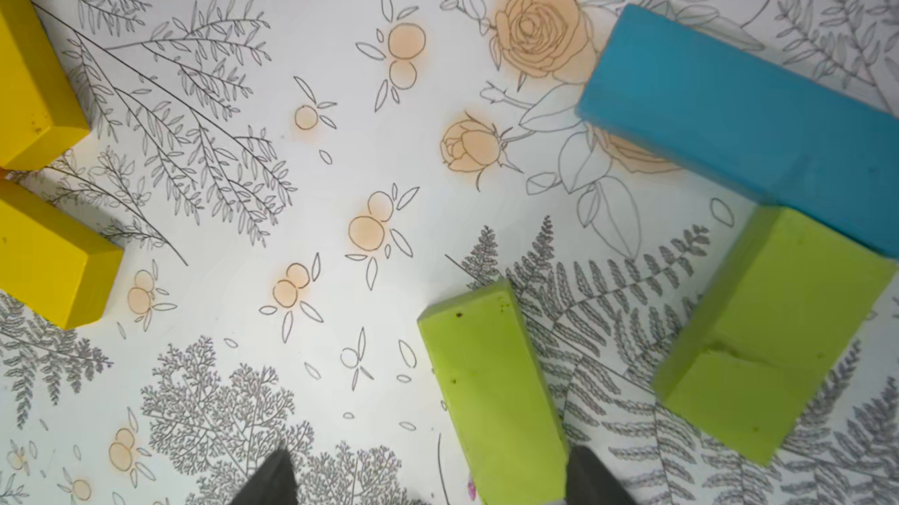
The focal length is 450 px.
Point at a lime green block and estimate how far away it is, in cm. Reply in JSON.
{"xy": [473, 328], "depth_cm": 13.4}
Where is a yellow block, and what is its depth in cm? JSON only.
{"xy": [9, 68], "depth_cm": 16.0}
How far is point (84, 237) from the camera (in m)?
0.17
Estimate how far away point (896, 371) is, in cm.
12.7
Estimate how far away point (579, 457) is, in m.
0.09
